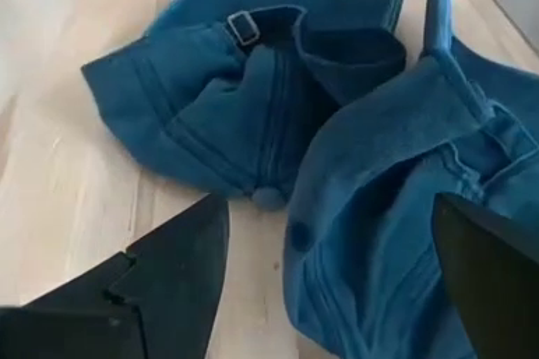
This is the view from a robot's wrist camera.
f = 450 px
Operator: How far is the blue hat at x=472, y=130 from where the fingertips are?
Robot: 5.2cm
